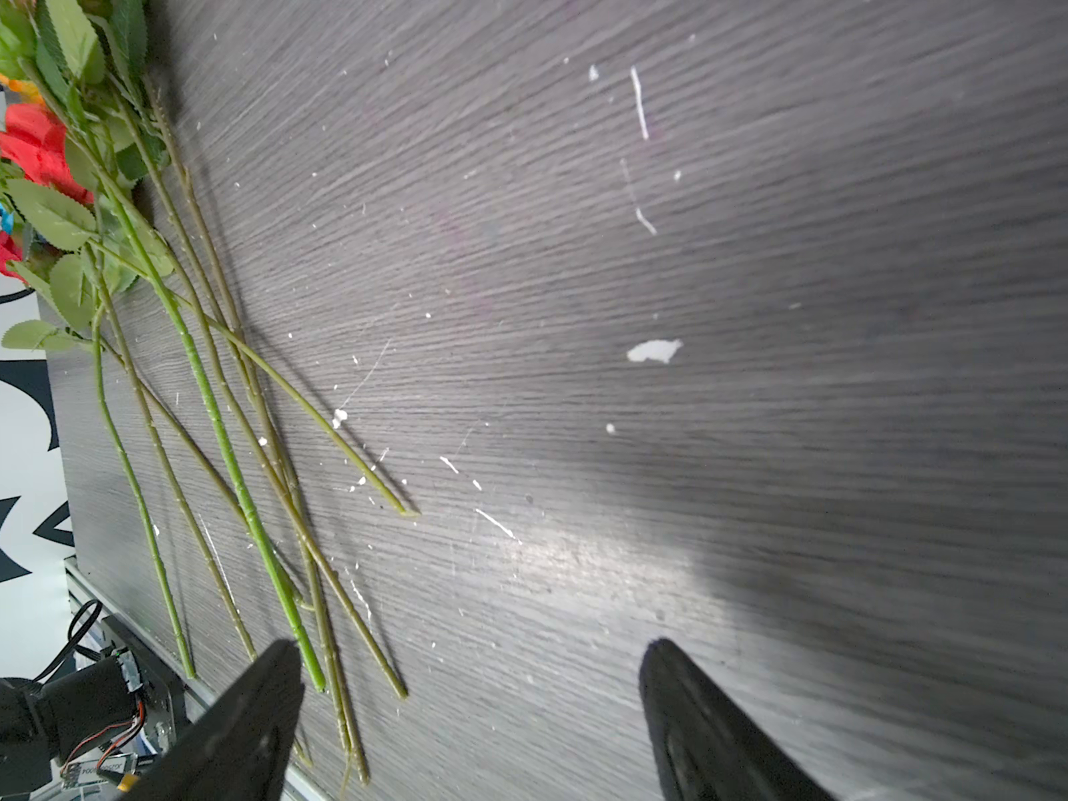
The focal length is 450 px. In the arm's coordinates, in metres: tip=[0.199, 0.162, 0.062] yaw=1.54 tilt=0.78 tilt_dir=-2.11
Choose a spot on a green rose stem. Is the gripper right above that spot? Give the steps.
Green rose stem: pixel (149, 526)
Spot straight below the gripper: (584, 570)
Offset right in the picture ≈ -0.351 m
Offset up in the picture ≈ -0.064 m (as if seen from straight overhead; perspective puts the point's pixel above the landing spot)
Picture right, in the arm's axes = (cos(yaw), sin(yaw)) = (cos(1.54), sin(1.54)) = (0.031, 1.000)
Picture up, in the arm's axes = (-sin(yaw), cos(yaw)) = (-1.000, 0.031)
Move = offset right × picture right + offset up × picture up = -0.351 × (0.031, 1.000) + (-0.064) × (-1.000, 0.031) = (0.053, -0.353) m
Goal = tip + move = (0.199, 0.162) + (0.053, -0.353) = (0.252, -0.191) m
Length of the move = √(0.053² + (-0.353)²) = 0.357 m
Lined up (within 0.02 m)? 0.357 ≥ 0.02, so no
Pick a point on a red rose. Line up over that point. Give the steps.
Red rose: pixel (33, 137)
Spot straight below the gripper: (584, 570)
Offset right in the picture ≈ -0.354 m
Offset up in the picture ≈ 0.190 m
Picture right, in the arm's axes = (cos(yaw), sin(yaw)) = (cos(1.54), sin(1.54)) = (0.031, 1.000)
Picture up, in the arm's axes = (-sin(yaw), cos(yaw)) = (-1.000, 0.031)
Move = offset right × picture right + offset up × picture up = -0.354 × (0.031, 1.000) + 0.190 × (-1.000, 0.031) = (-0.201, -0.348) m
Goal = tip + move = (0.199, 0.162) + (-0.201, -0.348) = (-0.002, -0.186) m
Length of the move = √((-0.201)² + (-0.348)²) = 0.402 m
Lined up to begin with (within 0.02 m)? 0.402 ≥ 0.02, so no
